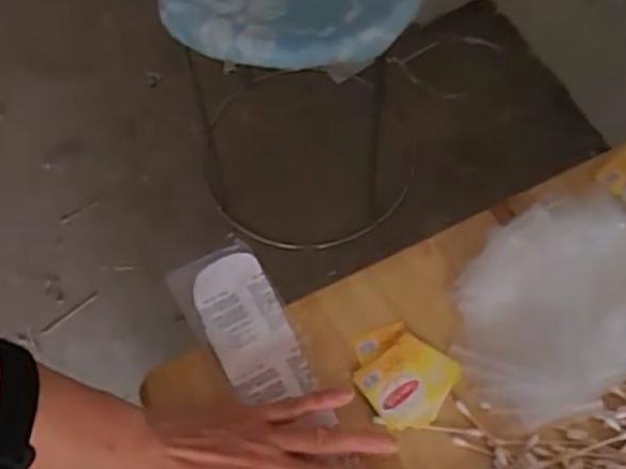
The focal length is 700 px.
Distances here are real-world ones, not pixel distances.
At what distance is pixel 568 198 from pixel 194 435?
0.993 ft

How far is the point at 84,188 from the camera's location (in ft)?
3.67

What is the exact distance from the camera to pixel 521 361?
18.10 inches

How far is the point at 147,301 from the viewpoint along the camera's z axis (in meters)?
1.03

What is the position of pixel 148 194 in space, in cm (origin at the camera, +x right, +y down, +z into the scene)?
(-26.1, -6.4, 111.6)

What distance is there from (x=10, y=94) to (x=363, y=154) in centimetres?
61.2

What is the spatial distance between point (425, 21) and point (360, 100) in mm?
204

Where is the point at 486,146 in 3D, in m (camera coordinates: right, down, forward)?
(0.271, -0.138, 1.102)

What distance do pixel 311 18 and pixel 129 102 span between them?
0.55 meters

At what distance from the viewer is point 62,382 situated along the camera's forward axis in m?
0.38

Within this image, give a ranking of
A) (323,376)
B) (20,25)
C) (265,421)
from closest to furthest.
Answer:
(265,421) < (323,376) < (20,25)

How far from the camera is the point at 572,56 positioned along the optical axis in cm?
113.4

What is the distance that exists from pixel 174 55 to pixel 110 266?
39.2cm

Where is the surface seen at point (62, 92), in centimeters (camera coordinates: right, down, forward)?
(-42.2, -24.0, 118.9)

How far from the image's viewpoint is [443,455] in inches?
17.84

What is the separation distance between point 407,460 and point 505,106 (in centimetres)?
78.5

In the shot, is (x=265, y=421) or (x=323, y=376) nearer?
(x=265, y=421)

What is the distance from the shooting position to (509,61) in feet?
3.73

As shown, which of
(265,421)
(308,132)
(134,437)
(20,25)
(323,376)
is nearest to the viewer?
(134,437)

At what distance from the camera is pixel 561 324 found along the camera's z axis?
454 millimetres

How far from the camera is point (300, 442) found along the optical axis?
1.413ft

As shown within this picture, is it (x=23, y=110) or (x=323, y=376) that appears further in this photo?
(x=23, y=110)

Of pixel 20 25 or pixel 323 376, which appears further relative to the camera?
pixel 20 25
